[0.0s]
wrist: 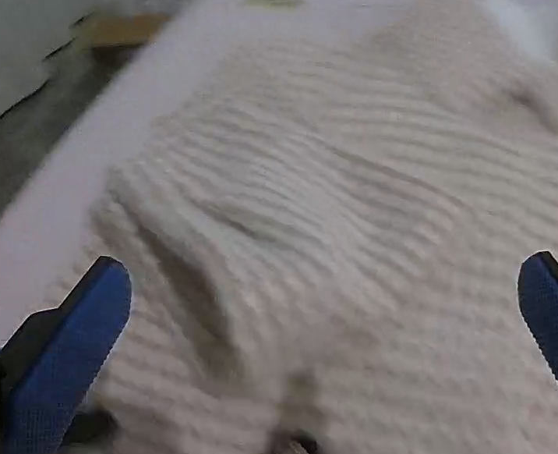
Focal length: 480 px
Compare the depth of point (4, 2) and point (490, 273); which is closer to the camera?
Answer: point (490, 273)
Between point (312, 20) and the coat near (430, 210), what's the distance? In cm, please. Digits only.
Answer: 23.0
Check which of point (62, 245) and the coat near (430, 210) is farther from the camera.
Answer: point (62, 245)
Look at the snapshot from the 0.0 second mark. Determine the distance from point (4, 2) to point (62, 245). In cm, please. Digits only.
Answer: 110.9
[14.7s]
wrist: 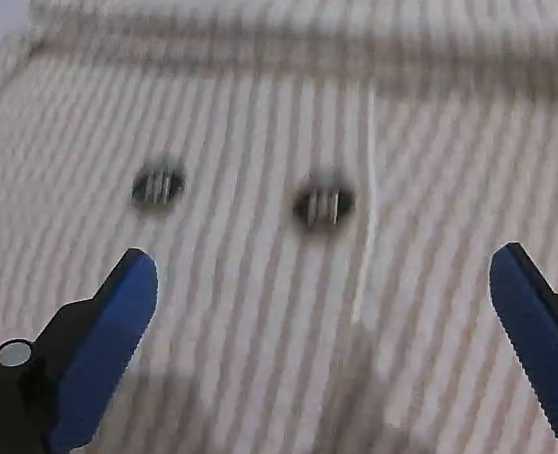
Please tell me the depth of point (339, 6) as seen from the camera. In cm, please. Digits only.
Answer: 21.3
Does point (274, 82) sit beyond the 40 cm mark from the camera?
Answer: No.
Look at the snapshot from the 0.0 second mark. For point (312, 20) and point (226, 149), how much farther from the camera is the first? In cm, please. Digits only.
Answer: 10.5
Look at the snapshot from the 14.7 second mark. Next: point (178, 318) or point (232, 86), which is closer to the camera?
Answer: point (178, 318)
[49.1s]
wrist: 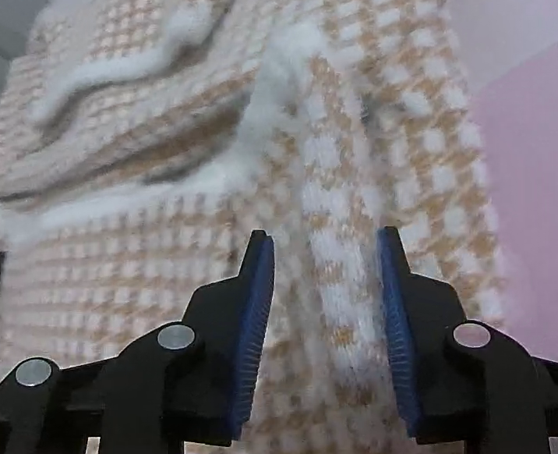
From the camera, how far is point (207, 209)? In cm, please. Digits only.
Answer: 18.2
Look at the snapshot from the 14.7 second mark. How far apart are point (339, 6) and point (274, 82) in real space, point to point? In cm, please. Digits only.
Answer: 5.0
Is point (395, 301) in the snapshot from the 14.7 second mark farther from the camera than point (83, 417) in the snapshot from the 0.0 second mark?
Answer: No.
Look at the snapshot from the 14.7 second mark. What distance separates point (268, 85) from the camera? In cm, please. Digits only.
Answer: 22.4
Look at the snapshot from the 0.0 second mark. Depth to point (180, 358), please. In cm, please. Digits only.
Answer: 22.4
